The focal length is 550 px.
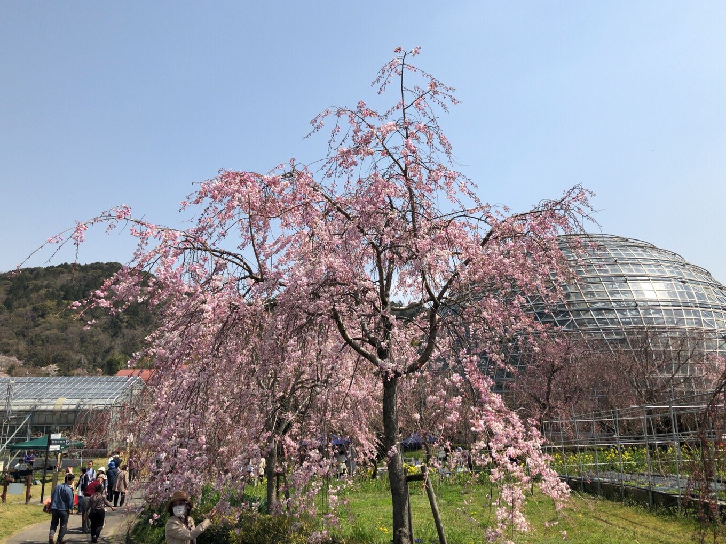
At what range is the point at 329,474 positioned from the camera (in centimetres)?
749

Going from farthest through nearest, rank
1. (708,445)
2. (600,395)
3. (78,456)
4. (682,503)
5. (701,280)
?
(701,280), (78,456), (600,395), (682,503), (708,445)

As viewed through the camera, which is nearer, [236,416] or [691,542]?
[236,416]

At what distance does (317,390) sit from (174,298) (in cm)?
302

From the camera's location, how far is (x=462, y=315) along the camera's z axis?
25.6ft

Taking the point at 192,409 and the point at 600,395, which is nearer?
the point at 192,409

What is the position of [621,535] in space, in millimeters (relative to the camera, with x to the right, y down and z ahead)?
(4615, 4700, 9866)

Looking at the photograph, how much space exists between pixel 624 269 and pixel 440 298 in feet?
138

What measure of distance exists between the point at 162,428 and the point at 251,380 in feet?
4.35

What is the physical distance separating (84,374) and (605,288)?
59.4 metres

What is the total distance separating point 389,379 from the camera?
7622 millimetres

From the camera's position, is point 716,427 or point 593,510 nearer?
point 716,427

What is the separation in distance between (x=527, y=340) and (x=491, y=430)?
379cm

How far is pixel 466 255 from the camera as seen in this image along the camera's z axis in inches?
304

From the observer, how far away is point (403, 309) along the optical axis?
8474mm

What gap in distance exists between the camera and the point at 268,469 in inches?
412

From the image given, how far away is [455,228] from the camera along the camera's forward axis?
25.4 feet

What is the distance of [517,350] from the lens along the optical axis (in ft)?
131

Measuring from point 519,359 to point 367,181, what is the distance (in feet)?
93.0

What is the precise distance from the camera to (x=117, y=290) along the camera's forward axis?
8.04 meters

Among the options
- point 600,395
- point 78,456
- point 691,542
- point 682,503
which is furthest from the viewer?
point 78,456

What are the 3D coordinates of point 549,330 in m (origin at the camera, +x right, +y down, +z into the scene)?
(3.48, 1.10, 10.30)

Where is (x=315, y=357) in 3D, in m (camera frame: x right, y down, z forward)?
(-0.70, 1.25, 8.11)
